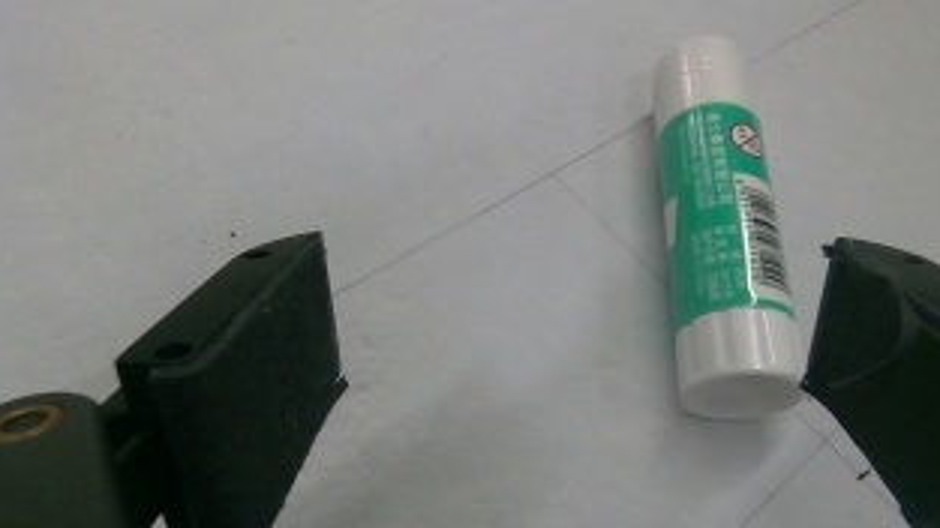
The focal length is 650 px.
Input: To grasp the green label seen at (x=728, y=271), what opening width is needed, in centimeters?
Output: 2.2 centimeters
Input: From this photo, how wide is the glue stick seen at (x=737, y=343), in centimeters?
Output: 2.3 centimeters
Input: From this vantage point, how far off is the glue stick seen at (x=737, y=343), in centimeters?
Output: 12.5 centimeters
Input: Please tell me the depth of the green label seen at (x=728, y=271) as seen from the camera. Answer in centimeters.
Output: 13.3 centimeters
